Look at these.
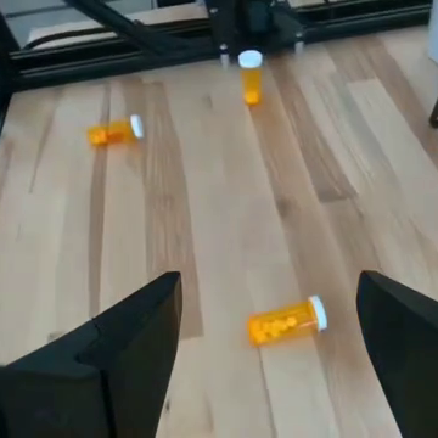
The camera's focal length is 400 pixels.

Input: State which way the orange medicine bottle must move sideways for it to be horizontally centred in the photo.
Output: Left
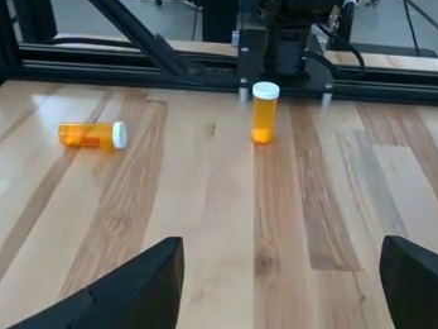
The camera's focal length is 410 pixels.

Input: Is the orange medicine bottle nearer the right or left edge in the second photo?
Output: Left
